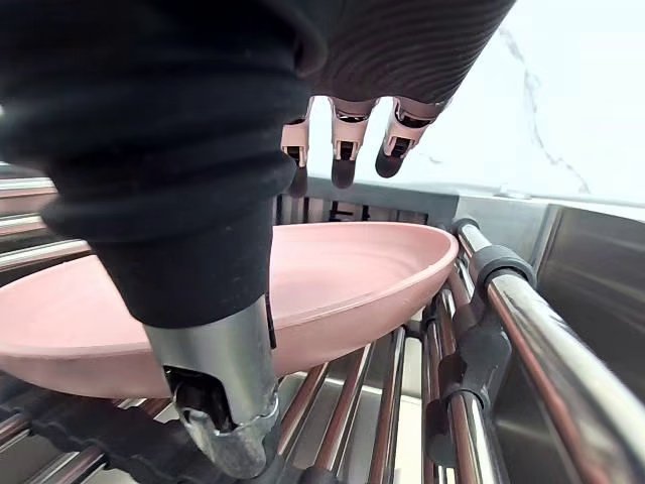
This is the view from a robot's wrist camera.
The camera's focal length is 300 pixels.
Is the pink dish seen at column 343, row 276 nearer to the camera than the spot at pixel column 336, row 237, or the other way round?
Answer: The pink dish seen at column 343, row 276
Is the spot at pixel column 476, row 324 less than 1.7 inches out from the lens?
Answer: No
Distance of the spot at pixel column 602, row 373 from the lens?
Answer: About 50 millimeters
